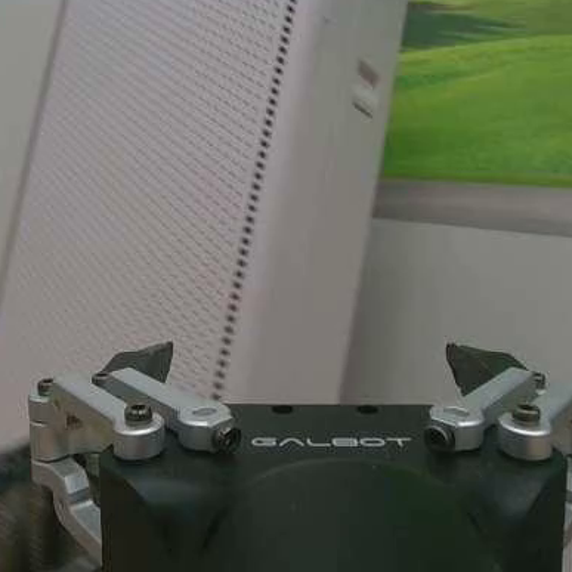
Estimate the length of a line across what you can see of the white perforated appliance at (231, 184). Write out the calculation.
Real size ~ 60.4 cm
Edges: (32, 151), (370, 208)
Size in the image = sqrt((370 - 32)**2 + (208 - 151)**2) = 343 px
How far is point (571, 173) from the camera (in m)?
0.999
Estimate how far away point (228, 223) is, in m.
0.737
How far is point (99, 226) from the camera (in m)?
0.886
